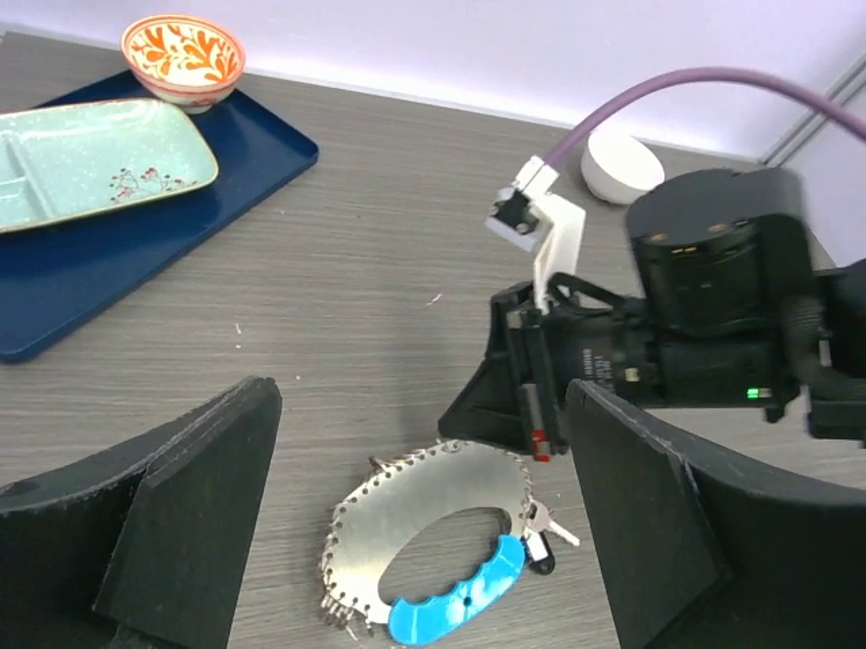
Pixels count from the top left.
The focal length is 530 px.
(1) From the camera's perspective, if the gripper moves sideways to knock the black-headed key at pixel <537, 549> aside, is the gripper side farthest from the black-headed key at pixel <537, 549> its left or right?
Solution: left
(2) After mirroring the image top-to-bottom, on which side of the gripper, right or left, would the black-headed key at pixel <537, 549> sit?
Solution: right
